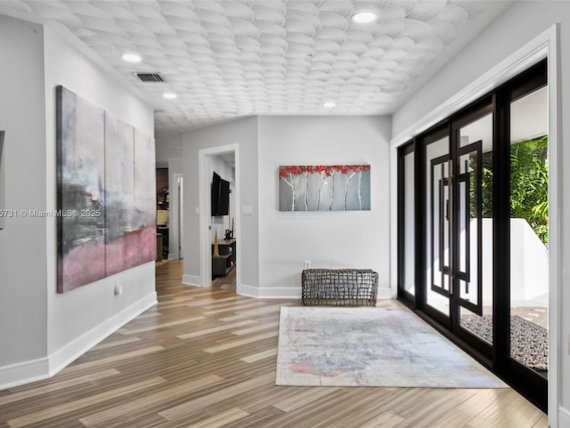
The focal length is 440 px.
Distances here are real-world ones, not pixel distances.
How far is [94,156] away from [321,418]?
295 cm

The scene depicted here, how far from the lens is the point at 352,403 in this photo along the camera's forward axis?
107 inches

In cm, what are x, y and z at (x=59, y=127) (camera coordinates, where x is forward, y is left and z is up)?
(338, 173, 67)

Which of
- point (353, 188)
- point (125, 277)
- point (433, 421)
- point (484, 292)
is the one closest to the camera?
point (433, 421)

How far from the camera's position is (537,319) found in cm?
306

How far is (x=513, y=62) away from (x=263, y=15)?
5.58 ft

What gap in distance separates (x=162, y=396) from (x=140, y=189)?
9.48 ft

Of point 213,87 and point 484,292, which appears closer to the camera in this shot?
point 484,292

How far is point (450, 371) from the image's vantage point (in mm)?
3235

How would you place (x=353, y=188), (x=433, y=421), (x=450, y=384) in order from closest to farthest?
(x=433, y=421)
(x=450, y=384)
(x=353, y=188)

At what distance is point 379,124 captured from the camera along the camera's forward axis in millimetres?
6159

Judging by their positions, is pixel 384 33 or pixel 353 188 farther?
pixel 353 188

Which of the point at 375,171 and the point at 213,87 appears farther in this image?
the point at 375,171

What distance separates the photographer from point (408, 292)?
5732 mm

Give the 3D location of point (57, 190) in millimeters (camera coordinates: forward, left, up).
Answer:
(3395, 1753, 182)

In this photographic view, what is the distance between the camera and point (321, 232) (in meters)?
6.17

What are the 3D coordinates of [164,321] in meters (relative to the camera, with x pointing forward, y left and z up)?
(4.85, 1.34, -1.18)

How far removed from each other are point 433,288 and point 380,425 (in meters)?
2.61

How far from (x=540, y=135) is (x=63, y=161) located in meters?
3.47

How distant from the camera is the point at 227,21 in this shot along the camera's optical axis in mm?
3182

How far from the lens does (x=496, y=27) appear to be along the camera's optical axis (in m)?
3.04

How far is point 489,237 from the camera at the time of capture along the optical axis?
3485 millimetres

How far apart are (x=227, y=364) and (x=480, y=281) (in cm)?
216
